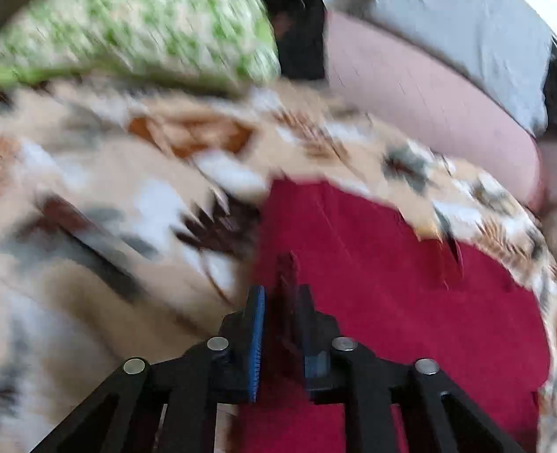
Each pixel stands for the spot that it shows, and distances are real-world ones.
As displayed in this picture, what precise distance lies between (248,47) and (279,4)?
0.207 m

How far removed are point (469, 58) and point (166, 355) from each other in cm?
74.5

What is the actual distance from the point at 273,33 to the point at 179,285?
0.459 m

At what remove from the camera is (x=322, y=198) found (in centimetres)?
24.4

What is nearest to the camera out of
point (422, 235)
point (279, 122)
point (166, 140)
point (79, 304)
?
point (79, 304)

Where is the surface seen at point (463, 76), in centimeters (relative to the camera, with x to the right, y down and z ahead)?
(43.0, -34.9, 45.1)

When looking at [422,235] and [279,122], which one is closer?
[422,235]

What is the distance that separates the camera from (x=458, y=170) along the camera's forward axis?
17.33 inches

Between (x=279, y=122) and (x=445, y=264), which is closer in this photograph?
(x=445, y=264)

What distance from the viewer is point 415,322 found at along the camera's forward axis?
193mm

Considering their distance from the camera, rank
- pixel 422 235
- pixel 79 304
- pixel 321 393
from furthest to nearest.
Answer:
pixel 422 235
pixel 79 304
pixel 321 393

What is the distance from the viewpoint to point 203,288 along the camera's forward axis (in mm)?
179

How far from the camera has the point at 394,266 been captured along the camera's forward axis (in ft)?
0.781

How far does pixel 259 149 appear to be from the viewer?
1.004ft

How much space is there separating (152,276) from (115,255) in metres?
0.030

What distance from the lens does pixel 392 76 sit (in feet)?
1.345

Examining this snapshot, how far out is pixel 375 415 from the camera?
5.0cm

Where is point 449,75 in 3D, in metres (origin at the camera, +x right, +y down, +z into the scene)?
(0.365, -0.323, 0.431)

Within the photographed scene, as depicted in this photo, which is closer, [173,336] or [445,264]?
[173,336]

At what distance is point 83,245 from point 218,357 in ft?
0.486

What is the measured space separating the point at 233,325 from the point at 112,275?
10.9cm

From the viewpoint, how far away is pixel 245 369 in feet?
0.236

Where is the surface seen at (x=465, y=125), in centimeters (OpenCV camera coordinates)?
(38.4, -20.8, 43.2)
